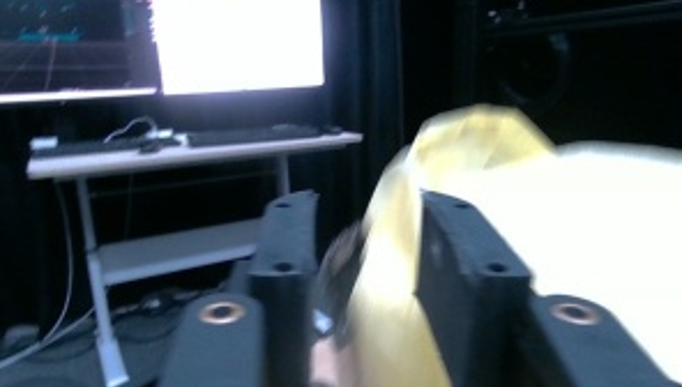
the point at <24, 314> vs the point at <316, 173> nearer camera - The point at <24, 314>.
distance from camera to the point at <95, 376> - 156 cm.
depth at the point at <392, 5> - 230 cm.
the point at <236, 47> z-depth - 175 cm.
